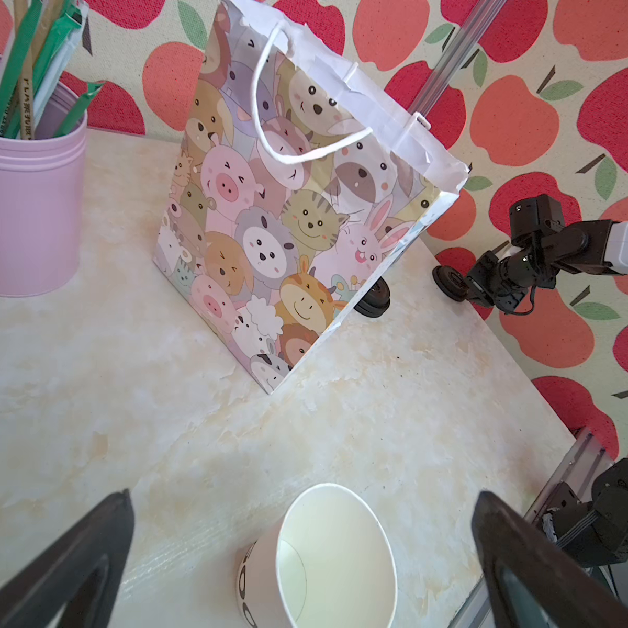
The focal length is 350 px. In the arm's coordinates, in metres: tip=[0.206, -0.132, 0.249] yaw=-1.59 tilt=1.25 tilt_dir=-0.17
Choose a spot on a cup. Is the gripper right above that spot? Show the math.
Cup: pixel (317, 572)
Going straight down, the gripper lands at: (152, 605)
Gap right in the picture ≈ 0.136 m
Gap up in the picture ≈ 0.026 m
Picture right, in the arm's axes = (cos(yaw), sin(yaw)) = (cos(-1.59), sin(-1.59)) = (-0.019, -1.000)
Picture up, in the arm's axes = (-sin(yaw), cos(yaw)) = (1.000, -0.019)
Move = gap right · picture right + gap up · picture up = 0.136 · (-0.019, -1.000) + 0.026 · (1.000, -0.019) = (0.023, -0.136) m
New position = tip + move = (0.206, -0.132) + (0.023, -0.136) = (0.229, -0.268) m
Distance to move = √(0.023² + (-0.136)²) = 0.138 m
Lined up (within 0.02 m)? 0.138 ≥ 0.02, so no
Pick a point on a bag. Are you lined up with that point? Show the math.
Bag: pixel (314, 177)
Going straight down, the gripper lands at: (152, 605)
Gap right in the picture ≈ 0.025 m
Gap up in the picture ≈ 0.225 m
Picture right, in the arm's axes = (cos(yaw), sin(yaw)) = (cos(-1.59), sin(-1.59)) = (-0.019, -1.000)
Picture up, in the arm's axes = (-sin(yaw), cos(yaw)) = (1.000, -0.019)
Move = gap right · picture right + gap up · picture up = 0.025 · (-0.019, -1.000) + 0.225 · (1.000, -0.019) = (0.225, -0.029) m
New position = tip + move = (0.206, -0.132) + (0.225, -0.029) = (0.431, -0.161) m
Distance to move = √(0.225² + (-0.029)²) = 0.227 m
Lined up (within 0.02 m)? 0.227 ≥ 0.02, so no
